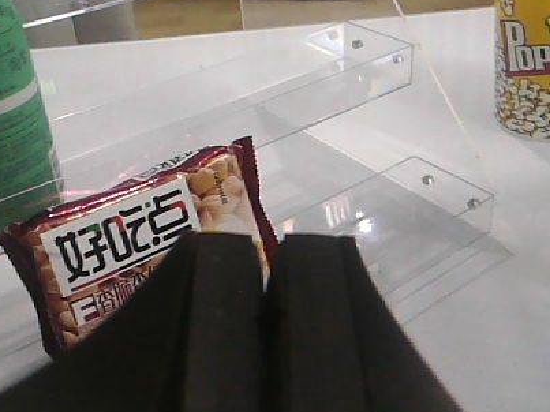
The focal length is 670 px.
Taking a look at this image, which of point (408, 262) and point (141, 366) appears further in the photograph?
point (408, 262)

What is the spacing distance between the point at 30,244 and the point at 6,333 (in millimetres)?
158

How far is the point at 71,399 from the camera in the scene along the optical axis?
0.07 m

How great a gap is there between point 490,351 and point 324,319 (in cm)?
35.1

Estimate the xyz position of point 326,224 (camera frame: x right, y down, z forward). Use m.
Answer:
(0.041, 0.014, 0.532)

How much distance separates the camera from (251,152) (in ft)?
1.28

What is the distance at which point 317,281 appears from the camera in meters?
0.10

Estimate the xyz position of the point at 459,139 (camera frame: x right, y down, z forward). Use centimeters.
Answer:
(17.2, -6.2, 62.5)

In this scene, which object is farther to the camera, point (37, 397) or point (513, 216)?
point (513, 216)

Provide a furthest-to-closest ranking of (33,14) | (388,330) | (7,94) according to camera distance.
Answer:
(33,14) > (7,94) > (388,330)

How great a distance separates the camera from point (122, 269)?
34.9cm

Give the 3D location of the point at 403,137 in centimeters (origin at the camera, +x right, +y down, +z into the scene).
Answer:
(12.3, -6.6, 63.8)

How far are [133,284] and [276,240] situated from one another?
0.10 meters

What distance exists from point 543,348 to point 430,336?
0.07m

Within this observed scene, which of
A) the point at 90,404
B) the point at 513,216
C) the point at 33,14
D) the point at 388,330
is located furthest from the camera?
the point at 513,216

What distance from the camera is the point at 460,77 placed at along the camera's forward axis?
0.73 metres

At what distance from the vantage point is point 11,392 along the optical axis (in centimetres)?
7.2

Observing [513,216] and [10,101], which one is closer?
[10,101]

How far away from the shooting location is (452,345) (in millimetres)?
419

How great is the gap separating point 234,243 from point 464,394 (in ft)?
1.03

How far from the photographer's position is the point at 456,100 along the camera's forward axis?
0.69 meters

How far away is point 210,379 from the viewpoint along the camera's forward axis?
81 mm
